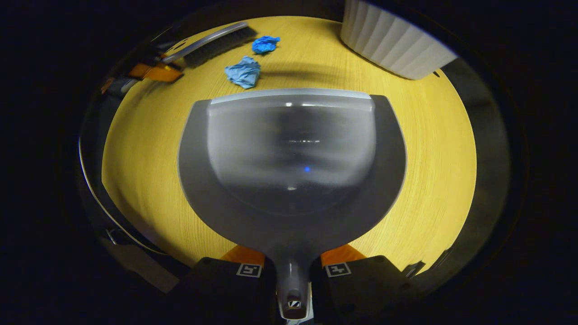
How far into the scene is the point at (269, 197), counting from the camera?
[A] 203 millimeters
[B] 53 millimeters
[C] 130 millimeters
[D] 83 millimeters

[C]

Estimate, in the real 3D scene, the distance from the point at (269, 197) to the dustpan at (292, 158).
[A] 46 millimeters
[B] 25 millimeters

[A]

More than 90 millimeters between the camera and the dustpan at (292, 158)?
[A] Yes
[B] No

[A]

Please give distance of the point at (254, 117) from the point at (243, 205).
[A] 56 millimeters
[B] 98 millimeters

[B]

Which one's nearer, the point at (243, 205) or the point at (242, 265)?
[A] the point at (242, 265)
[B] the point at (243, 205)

[A]

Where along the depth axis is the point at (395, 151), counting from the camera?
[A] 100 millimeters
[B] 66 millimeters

[A]

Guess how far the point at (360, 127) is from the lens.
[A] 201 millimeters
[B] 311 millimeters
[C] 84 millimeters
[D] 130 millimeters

[D]

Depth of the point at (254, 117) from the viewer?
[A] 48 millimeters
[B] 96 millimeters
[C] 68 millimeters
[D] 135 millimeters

[D]

